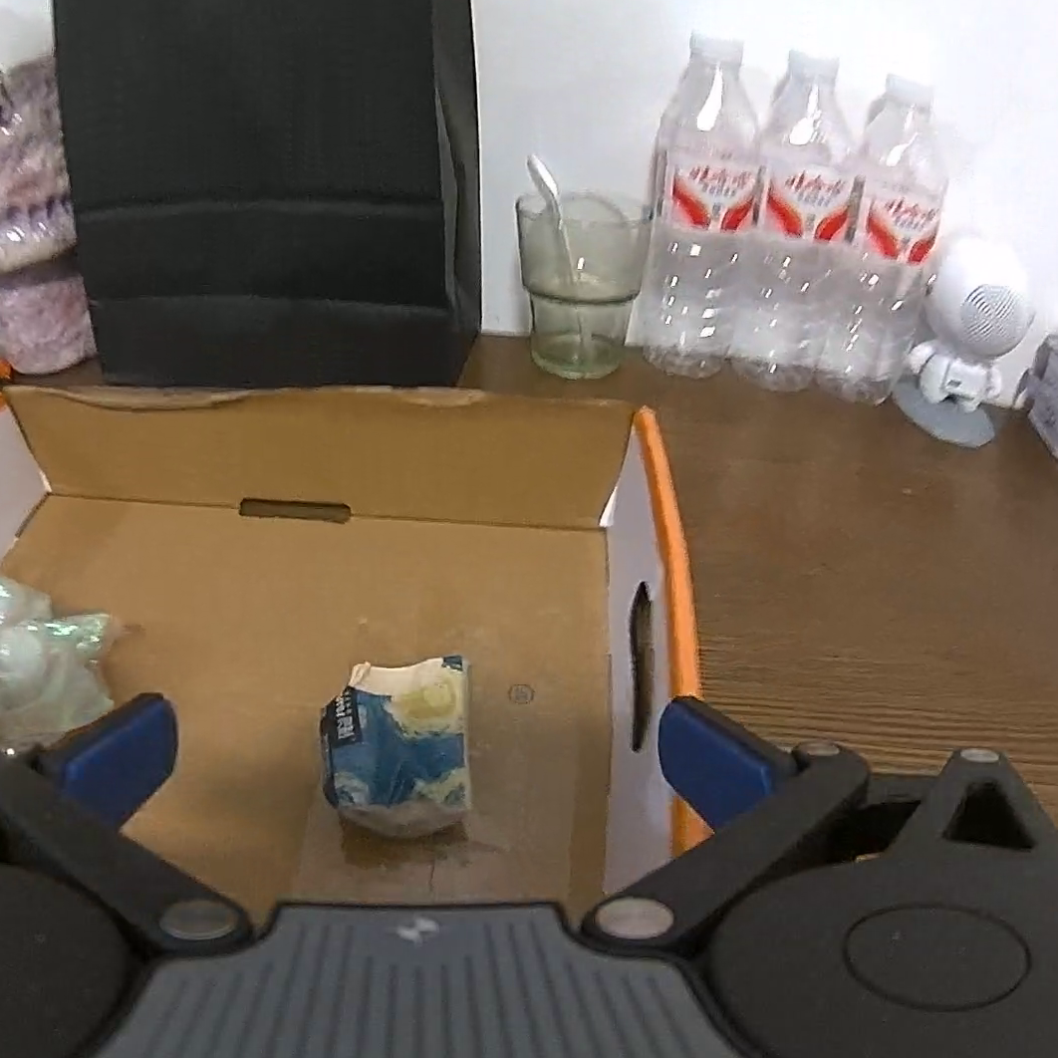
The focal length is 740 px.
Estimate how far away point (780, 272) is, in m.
0.403
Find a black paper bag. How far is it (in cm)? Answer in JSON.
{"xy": [271, 111], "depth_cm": 35.8}
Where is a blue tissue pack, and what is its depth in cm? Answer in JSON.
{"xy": [394, 736], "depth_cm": 23.8}
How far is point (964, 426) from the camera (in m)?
0.409
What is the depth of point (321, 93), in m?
0.345
